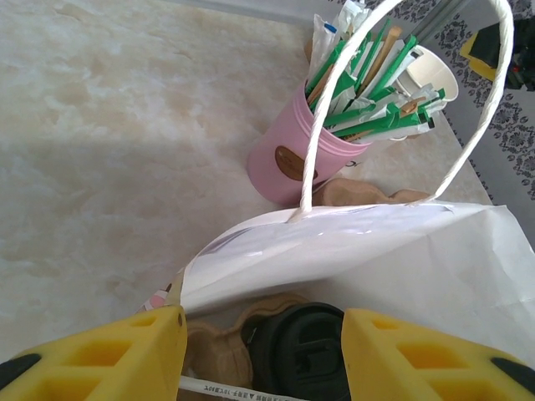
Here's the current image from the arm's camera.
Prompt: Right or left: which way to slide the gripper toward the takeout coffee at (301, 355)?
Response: Right.

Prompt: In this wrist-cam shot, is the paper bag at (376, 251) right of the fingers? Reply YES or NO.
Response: YES.

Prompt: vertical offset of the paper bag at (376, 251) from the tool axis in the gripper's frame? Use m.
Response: Down 0.077 meters.

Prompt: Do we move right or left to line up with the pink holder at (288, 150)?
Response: Right.

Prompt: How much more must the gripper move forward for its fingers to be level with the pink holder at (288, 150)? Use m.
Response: 0.294 meters.

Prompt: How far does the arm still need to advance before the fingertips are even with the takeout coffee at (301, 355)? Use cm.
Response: 10.6 centimeters.

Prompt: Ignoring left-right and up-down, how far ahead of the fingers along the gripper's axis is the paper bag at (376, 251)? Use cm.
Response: 14.9 centimeters.

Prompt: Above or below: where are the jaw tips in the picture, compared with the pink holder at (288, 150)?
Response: Below.

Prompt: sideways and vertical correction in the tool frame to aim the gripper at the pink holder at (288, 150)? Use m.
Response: Right 0.028 meters and down 0.039 meters.

